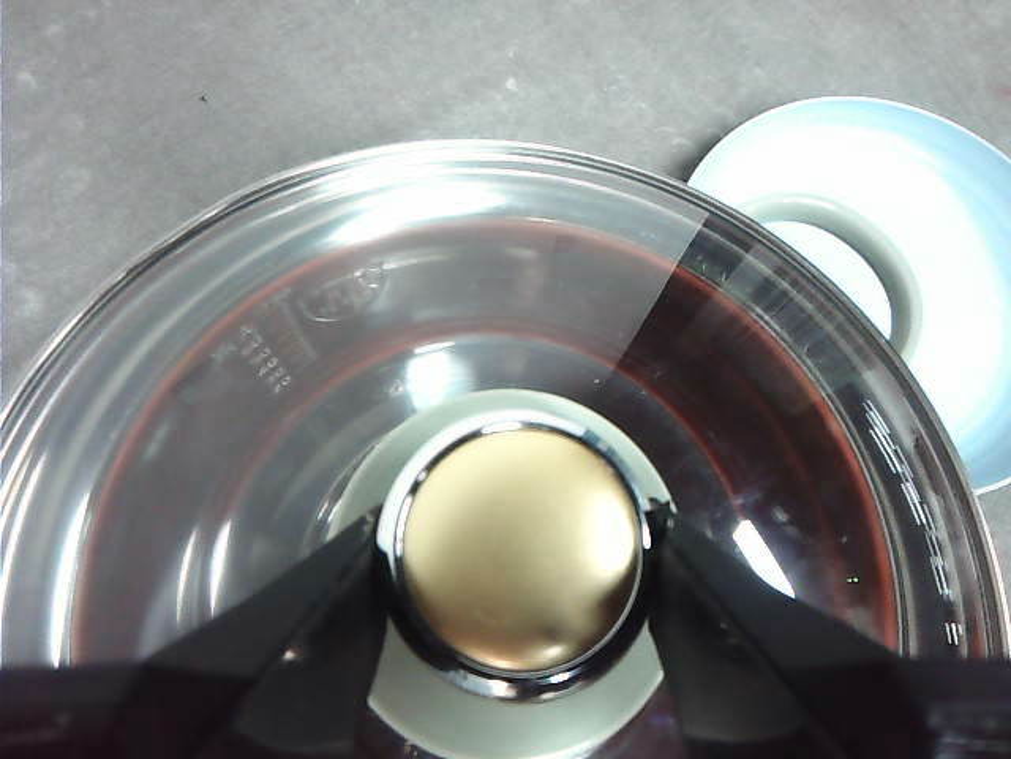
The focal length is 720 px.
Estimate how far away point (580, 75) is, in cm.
38.9
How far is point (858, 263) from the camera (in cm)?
36.1
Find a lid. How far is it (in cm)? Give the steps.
Pixel: (201, 427)
Endpoints: (10, 405), (928, 405)
Size in the image = 928 - 10 = 918 px
Actual size ≈ 22.8 cm
Depth = focal length × actual size / size in the image = 720 × 22.8 / 918 = 17.9 cm
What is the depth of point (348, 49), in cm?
38.5
